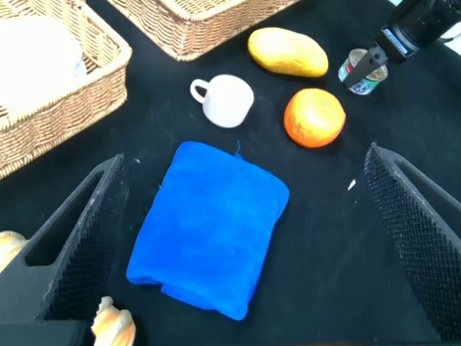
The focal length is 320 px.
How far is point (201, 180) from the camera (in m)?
0.314
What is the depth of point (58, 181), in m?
0.306
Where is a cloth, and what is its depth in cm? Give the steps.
Pixel: (211, 231)
Edges: (182, 301), (237, 156)
Apparent size = √((237 - 182)² + (301 - 156)²) = 155 px
Actual size ≈ 15.0 cm
Distance from the camera = focal length × actual size / apparent size = 320 × 15.0 / 155 = 31.0 cm
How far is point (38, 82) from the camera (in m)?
0.311
